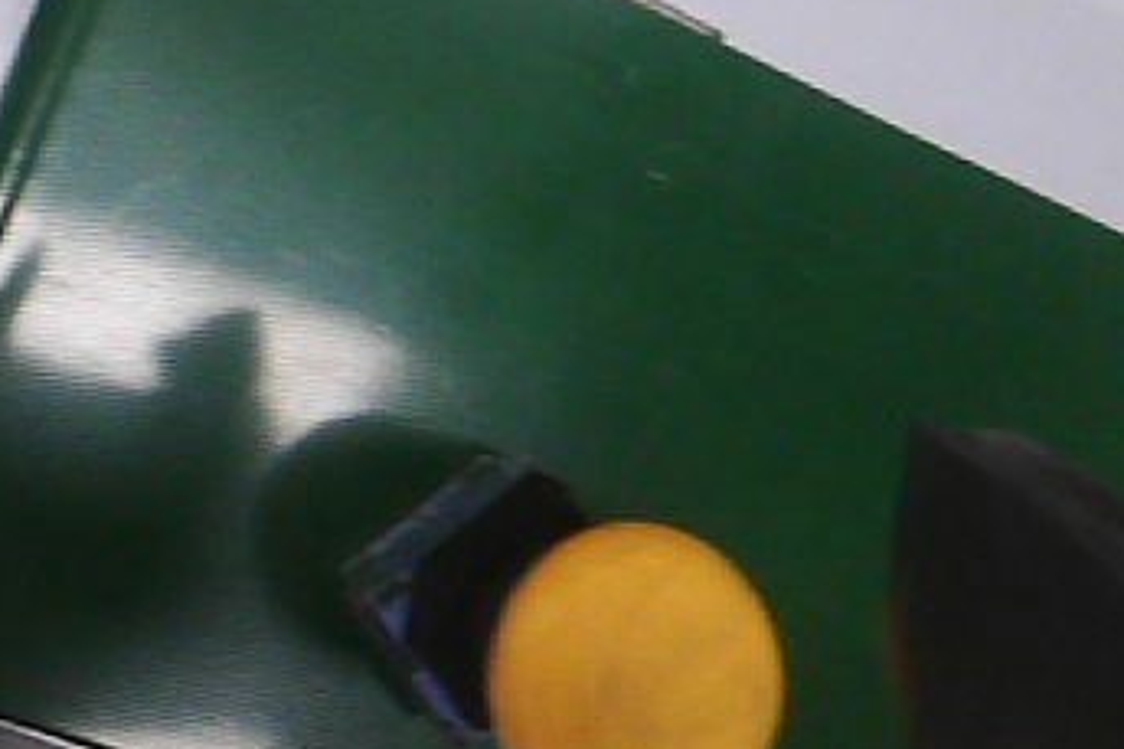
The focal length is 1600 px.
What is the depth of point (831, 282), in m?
0.290
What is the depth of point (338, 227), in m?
0.267
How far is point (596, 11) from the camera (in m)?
0.281
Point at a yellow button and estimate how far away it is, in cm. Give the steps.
Location: (632, 685)
Opposite edges: (488, 681), (782, 681)
Size in pixels = 782 - 488 = 294 px
Real size ≈ 3.6 cm
Distance from the camera = focal length * real size / size in pixels = 1600 * 3.6 / 294 = 19.6 cm
